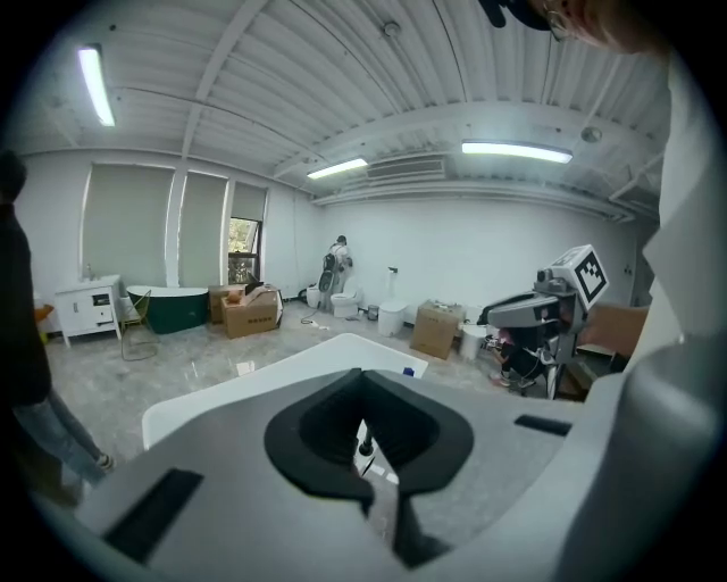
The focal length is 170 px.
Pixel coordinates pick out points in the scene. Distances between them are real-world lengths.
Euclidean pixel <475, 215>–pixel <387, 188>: 164 cm
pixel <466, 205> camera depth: 259 cm
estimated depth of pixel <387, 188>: 288 cm
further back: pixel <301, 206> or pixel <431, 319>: pixel <301, 206>
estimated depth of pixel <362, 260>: 384 cm
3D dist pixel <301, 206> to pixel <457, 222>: 350 cm
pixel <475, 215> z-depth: 254 cm
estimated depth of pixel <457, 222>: 272 cm
